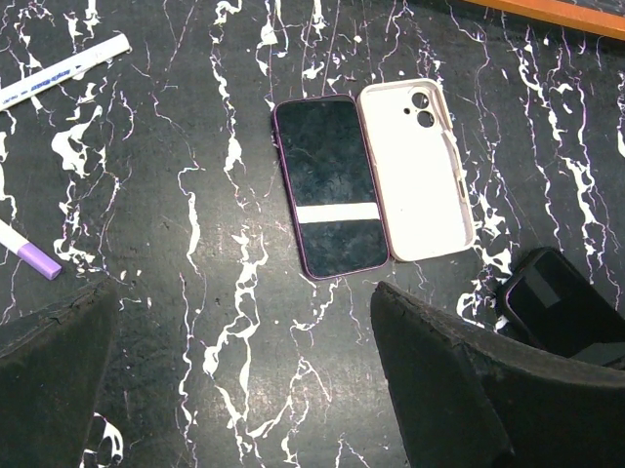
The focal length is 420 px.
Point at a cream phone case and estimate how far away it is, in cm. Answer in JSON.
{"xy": [402, 107], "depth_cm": 36.3}
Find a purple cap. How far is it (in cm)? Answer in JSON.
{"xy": [43, 263], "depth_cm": 30.2}
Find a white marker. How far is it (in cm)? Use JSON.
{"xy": [77, 63], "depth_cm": 32.6}
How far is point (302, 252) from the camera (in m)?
0.335
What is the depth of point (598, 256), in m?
0.376
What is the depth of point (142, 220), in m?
0.324
